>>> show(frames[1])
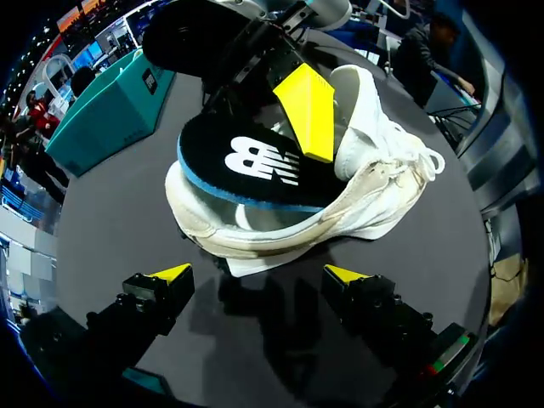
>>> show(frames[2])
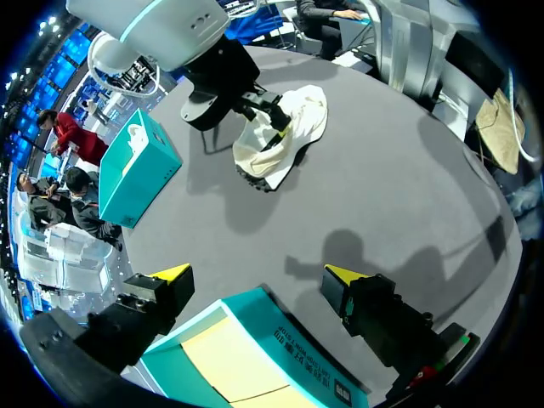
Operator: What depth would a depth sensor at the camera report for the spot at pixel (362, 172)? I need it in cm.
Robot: 32.0 cm
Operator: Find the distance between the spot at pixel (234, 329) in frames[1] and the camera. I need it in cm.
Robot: 15.2 cm
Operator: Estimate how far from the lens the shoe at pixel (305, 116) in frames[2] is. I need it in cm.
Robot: 32.9 cm
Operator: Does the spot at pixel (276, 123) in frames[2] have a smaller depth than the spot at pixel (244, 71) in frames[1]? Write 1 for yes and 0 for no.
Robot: 0
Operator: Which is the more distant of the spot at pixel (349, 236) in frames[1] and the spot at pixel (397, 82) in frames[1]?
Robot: the spot at pixel (397, 82) in frames[1]
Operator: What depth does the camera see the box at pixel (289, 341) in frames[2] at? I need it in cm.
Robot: 21.2 cm
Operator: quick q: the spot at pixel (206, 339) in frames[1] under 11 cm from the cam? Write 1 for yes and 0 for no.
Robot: 0
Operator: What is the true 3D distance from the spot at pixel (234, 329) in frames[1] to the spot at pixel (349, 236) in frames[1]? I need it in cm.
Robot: 15.9 cm
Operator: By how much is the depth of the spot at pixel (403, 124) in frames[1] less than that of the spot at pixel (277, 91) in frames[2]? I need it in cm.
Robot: 22.4 cm
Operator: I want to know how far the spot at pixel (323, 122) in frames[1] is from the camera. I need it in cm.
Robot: 7.5 cm
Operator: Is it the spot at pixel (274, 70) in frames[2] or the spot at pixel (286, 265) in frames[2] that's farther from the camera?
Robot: the spot at pixel (274, 70) in frames[2]
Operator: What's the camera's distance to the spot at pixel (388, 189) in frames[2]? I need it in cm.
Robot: 29.3 cm
